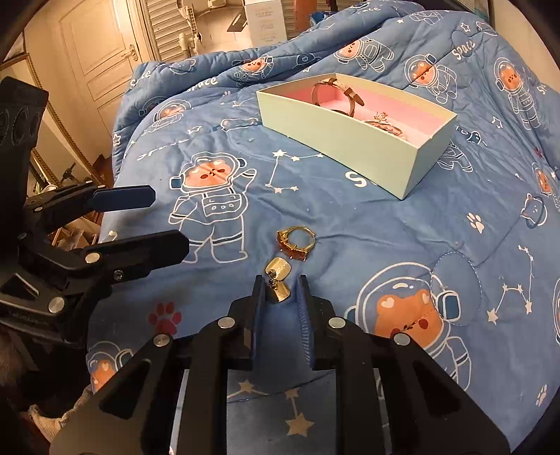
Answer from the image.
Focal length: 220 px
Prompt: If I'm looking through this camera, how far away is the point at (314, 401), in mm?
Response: 78

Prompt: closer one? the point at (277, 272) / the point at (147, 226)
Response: point at (277, 272)

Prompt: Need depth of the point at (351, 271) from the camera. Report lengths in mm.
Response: 122

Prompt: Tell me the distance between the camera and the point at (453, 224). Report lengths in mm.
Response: 130

